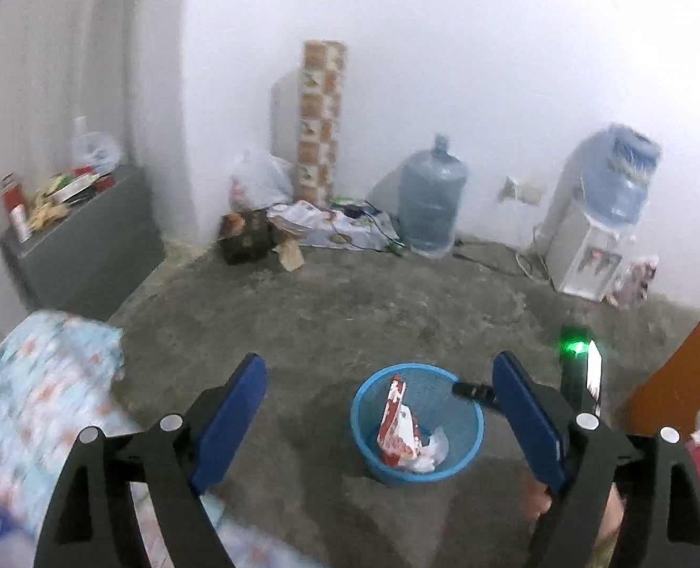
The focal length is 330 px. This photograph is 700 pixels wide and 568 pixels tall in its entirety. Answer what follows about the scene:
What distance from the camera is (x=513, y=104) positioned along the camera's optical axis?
1.012 metres

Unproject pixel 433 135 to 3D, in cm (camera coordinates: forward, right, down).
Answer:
(119.7, 33.2, -60.7)

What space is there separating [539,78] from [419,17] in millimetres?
523

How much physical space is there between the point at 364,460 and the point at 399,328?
443mm

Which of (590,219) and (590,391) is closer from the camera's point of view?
(590,391)

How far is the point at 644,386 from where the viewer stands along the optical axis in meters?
0.699

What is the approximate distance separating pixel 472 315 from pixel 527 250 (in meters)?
0.599

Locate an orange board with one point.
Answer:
(691, 375)

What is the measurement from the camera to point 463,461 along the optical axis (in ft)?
1.604

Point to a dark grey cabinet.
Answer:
(88, 252)

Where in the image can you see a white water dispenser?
(588, 252)

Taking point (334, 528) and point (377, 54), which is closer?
point (334, 528)

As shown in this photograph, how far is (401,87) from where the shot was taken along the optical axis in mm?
1110

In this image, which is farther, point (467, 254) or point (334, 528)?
point (467, 254)

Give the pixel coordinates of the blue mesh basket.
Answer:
[366, 443]

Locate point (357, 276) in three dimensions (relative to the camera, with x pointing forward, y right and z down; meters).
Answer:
(1.178, 0.029, -0.026)

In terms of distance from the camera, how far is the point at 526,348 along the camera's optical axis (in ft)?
3.129

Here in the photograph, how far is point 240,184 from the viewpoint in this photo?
4.127 ft

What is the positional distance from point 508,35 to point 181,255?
1.553 m

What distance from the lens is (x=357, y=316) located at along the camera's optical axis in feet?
3.398

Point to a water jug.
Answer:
(431,205)

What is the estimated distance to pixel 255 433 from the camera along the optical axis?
0.713 meters

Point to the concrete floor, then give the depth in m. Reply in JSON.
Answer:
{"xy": [379, 306], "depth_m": 1.073}
